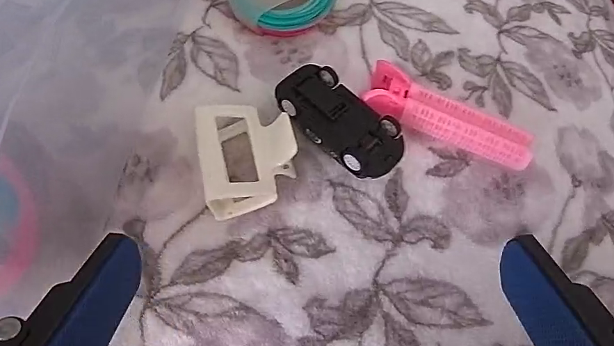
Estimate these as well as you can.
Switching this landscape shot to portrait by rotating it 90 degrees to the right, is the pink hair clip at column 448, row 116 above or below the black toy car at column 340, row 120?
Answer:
below
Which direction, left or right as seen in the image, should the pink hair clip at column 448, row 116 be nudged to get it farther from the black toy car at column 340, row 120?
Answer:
right
